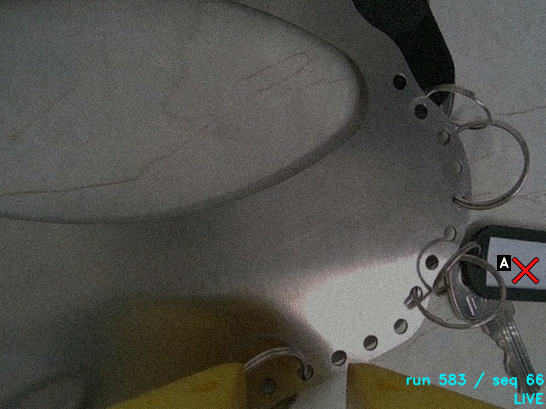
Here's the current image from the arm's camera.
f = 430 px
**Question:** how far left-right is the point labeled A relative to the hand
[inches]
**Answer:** right by 2.7 inches

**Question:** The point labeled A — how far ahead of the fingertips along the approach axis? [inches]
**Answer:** 1.6 inches

